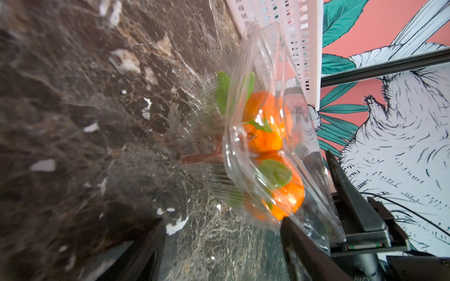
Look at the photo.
Fingers up or down in cam image for the white perforated basket @ (299, 15) = up
the white perforated basket @ (299, 15) L/R = right
